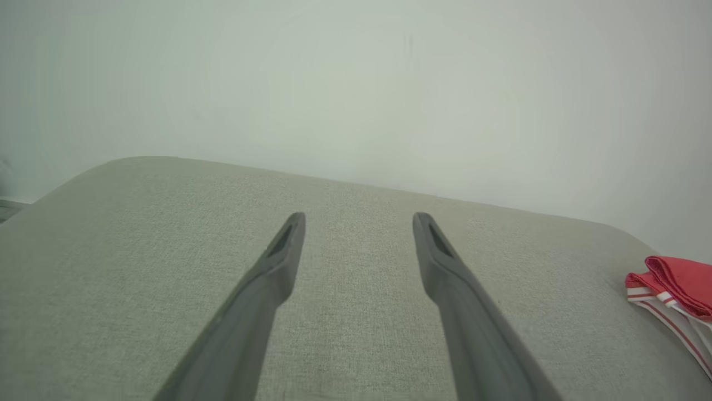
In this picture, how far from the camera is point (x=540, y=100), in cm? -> Roughly 57.5 centimeters.
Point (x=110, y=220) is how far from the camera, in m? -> Looks like 0.281 meters.
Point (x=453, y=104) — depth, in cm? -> Looks like 57.0 centimeters.
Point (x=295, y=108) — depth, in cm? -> Looks like 55.4 centimeters.
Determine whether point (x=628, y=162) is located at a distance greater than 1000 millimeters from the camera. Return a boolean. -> False
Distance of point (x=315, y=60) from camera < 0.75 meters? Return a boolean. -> True
